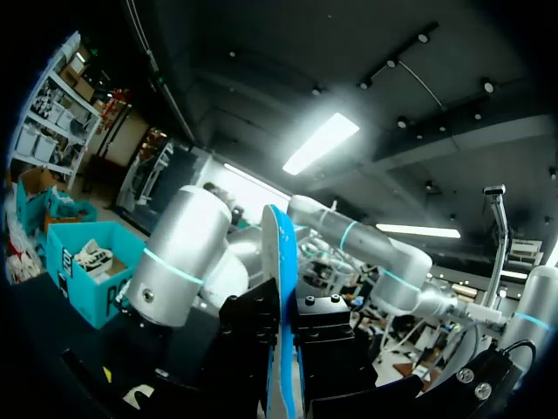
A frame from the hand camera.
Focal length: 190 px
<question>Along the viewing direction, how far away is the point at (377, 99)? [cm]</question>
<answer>It's about 163.6 centimeters away.</answer>
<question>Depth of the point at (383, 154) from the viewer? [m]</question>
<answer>The depth is 2.265 meters.</answer>
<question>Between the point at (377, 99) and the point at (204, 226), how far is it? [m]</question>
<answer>2.290 meters</answer>
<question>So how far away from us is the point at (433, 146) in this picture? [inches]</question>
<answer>Looks like 56.8 inches.</answer>
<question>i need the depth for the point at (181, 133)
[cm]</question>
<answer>I'd say 370.3 centimeters.</answer>
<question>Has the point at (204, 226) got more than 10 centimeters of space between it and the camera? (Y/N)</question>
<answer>Y.</answer>
